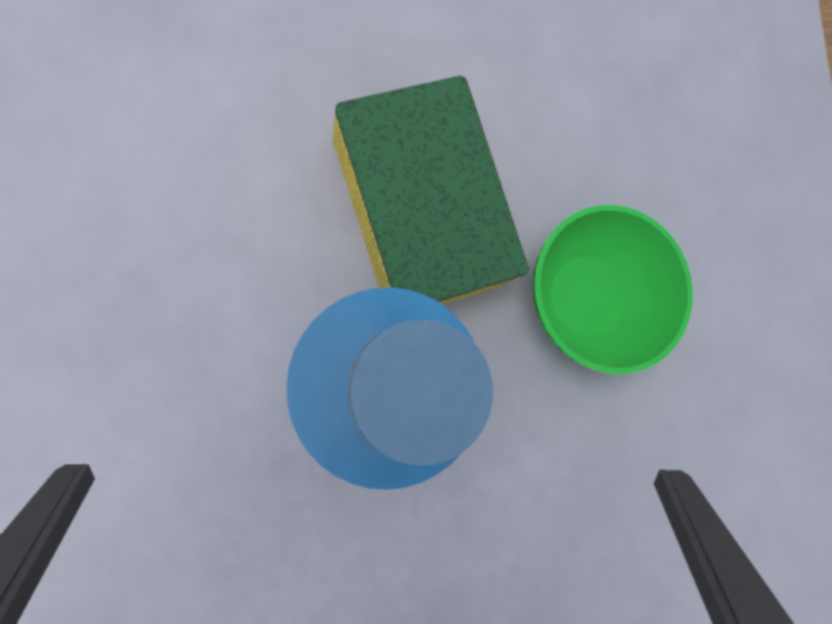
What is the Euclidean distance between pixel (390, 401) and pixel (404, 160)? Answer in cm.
~17.5 cm
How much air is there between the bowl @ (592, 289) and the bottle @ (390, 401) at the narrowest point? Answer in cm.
~6.1 cm
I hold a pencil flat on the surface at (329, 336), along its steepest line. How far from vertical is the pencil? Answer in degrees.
~26 degrees
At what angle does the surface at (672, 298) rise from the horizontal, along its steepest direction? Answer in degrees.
~70 degrees
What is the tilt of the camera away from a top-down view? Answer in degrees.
~12 degrees
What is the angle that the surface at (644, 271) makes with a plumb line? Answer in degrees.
~37 degrees
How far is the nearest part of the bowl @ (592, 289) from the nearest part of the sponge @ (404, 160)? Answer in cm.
~0.5 cm
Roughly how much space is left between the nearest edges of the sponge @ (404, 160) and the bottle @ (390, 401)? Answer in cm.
~0.7 cm
